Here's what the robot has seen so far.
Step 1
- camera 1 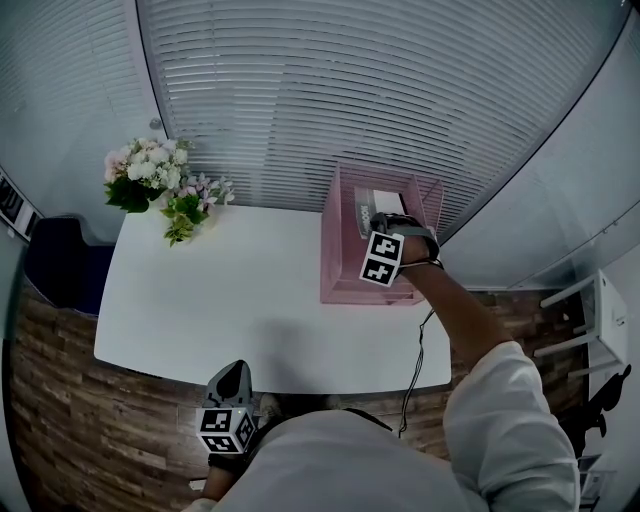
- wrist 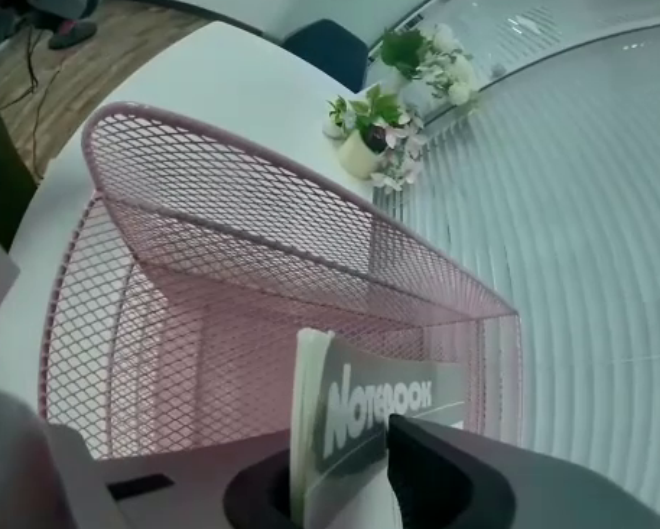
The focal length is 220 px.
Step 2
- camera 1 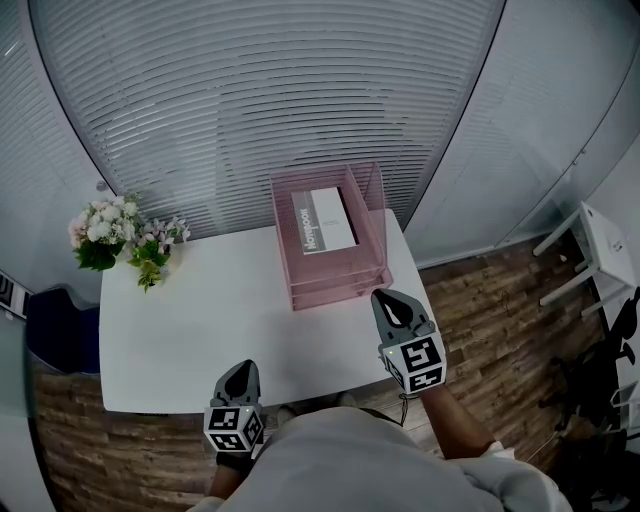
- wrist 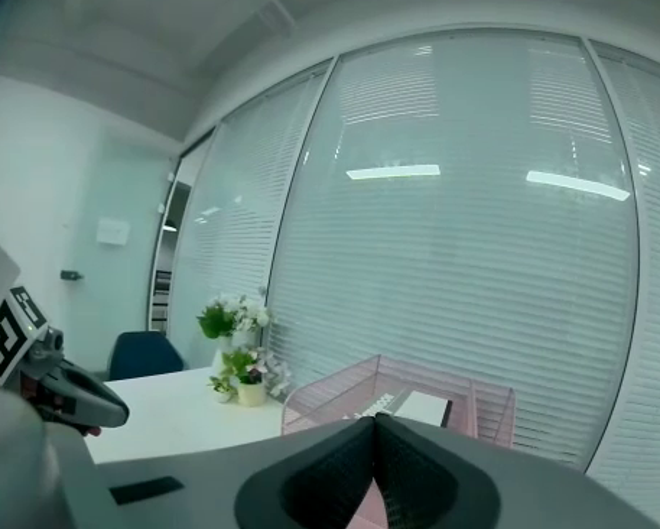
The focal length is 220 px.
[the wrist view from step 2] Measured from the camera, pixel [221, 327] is 723 millimetres away.
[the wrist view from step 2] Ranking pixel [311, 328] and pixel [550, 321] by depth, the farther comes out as pixel [311, 328].
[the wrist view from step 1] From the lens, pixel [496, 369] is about 198 millimetres away.
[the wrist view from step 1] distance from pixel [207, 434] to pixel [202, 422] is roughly 13 millimetres
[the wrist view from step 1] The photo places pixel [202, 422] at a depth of 183 millimetres.
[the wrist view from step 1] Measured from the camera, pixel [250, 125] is 421 millimetres away.
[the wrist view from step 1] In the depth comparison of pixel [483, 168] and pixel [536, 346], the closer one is pixel [536, 346].
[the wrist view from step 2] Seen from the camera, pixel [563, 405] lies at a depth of 247 millimetres.
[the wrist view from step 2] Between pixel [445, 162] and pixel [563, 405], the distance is 709 millimetres.
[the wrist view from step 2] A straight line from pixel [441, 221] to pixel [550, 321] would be 368 millimetres long.
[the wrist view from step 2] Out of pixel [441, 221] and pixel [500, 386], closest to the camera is pixel [500, 386].
